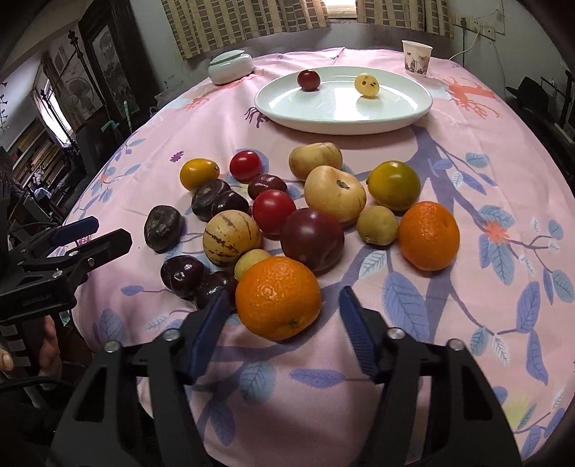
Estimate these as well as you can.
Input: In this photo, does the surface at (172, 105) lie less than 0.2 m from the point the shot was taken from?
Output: no
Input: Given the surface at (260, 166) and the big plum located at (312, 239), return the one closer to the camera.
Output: the big plum located at (312, 239)
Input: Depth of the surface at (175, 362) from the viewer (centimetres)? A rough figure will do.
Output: approximately 6 cm
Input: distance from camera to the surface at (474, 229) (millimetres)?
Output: approximately 128 mm
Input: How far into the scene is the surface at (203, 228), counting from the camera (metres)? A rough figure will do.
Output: approximately 0.19 m
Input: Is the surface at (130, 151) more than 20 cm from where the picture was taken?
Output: yes
